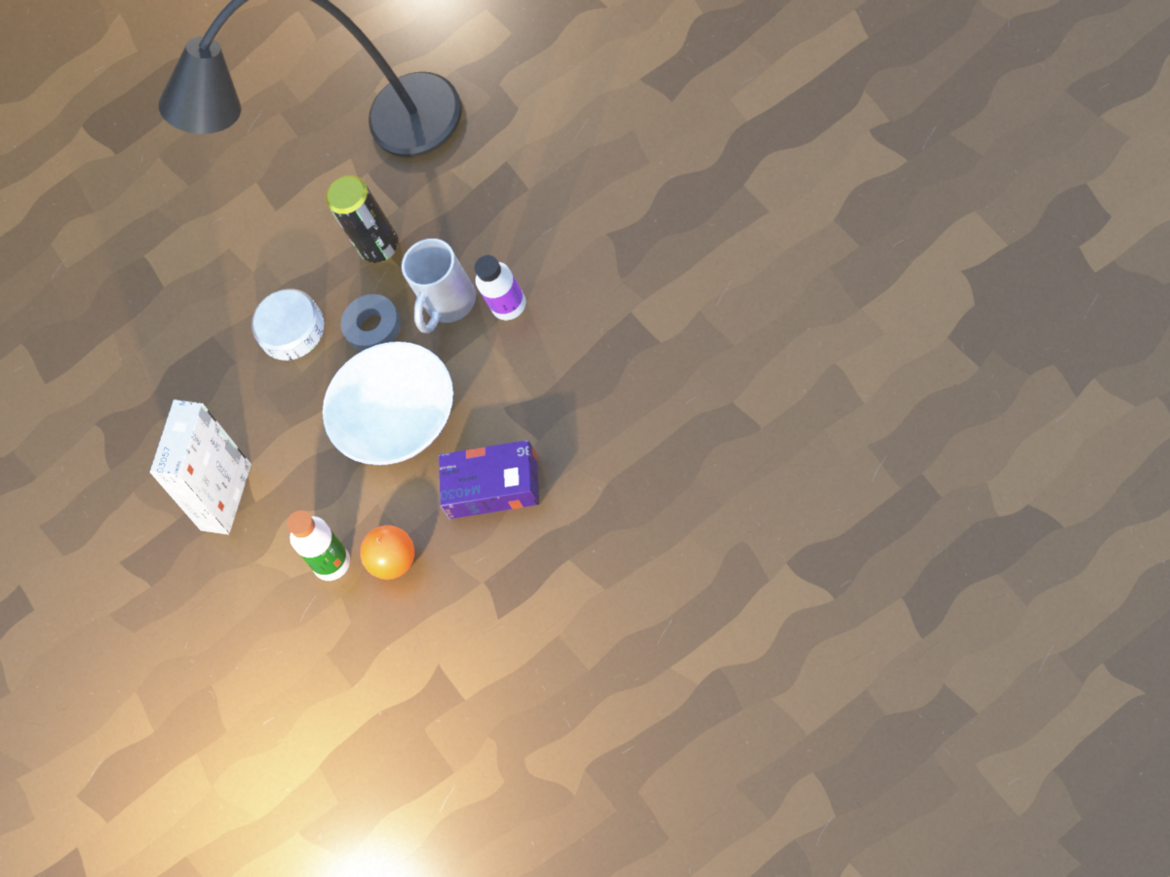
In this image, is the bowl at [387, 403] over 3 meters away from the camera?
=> yes
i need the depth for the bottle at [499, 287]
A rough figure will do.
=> 4.0 meters
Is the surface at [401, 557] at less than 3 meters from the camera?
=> no
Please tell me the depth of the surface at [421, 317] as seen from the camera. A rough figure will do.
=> 4.0 meters
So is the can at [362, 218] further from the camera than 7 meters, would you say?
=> no
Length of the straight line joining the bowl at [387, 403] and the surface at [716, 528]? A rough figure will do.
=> 0.5 meters
